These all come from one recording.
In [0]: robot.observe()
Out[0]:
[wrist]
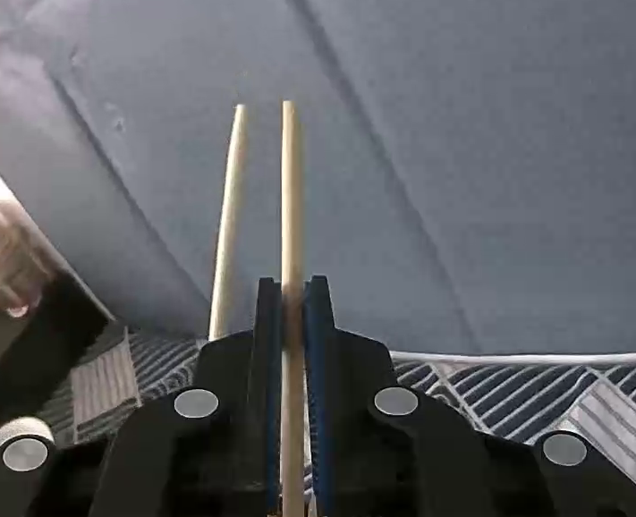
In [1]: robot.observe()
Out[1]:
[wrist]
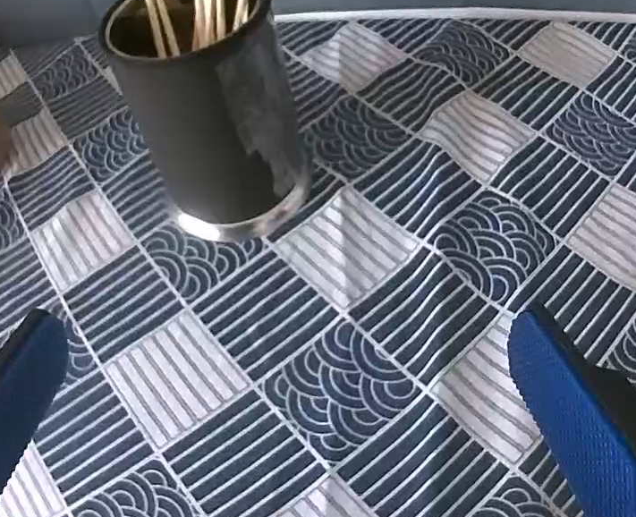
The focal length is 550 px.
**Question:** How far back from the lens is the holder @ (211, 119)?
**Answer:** 30.7 cm, roughly.

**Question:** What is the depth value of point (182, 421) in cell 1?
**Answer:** Estimated at 33.2 cm.

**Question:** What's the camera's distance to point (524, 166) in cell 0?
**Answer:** 22.4 cm, roughly.

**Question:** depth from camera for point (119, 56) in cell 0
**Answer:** 26.7 cm.

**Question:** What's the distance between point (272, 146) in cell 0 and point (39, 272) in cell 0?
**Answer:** About 35.6 cm.

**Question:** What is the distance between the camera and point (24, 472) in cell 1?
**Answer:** The camera is 31.5 cm from point (24, 472) in cell 1.

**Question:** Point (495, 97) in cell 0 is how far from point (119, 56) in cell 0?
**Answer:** roughly 19.5 cm

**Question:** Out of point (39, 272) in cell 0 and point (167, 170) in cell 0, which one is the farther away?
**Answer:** The farther one is point (39, 272) in cell 0.

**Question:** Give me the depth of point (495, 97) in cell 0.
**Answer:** It's 20.4 cm away.

